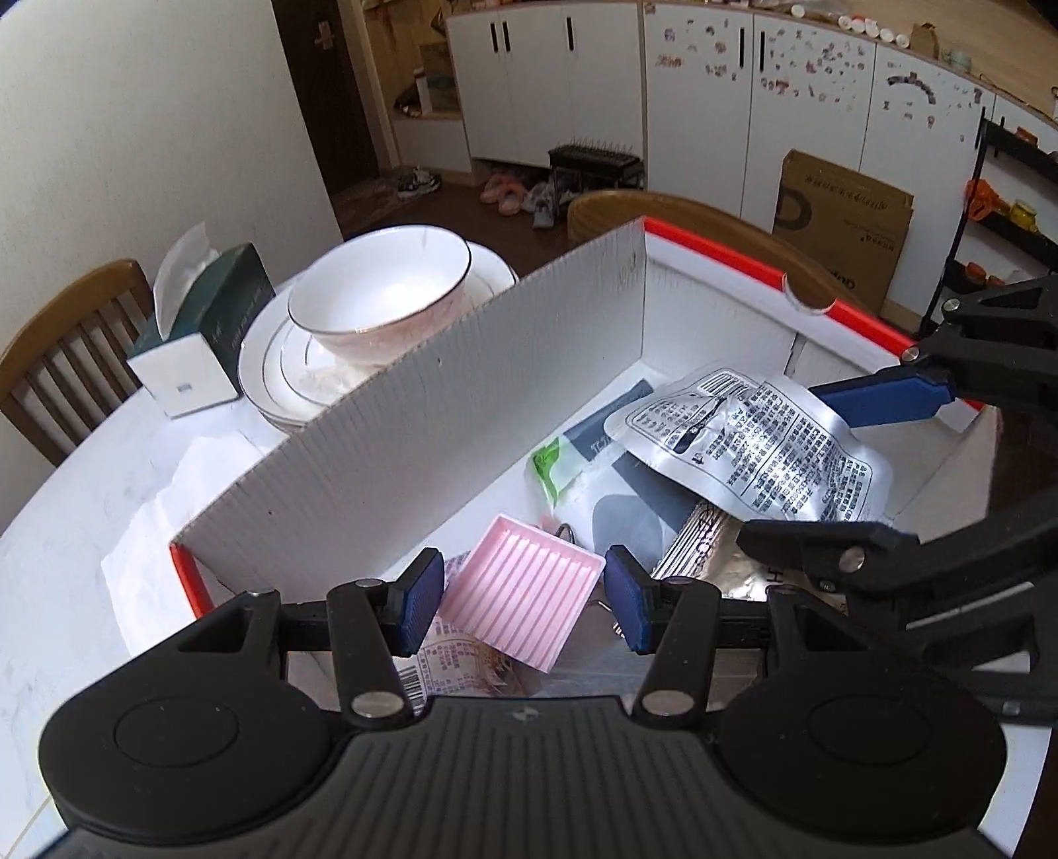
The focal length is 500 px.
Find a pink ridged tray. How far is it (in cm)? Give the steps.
Pixel: (523, 585)
Opposite edges: (466, 560), (577, 618)
Span in pixels = sqrt((577 - 466)**2 + (618 - 560)**2) = 125 px
Actual span ~ 4.2 cm
Depth = focal length * actual span / span in pixels = 500 * 4.2 / 125 = 16.8 cm
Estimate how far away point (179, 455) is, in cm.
32.6
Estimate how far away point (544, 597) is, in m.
0.155
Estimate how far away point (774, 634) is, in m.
0.079
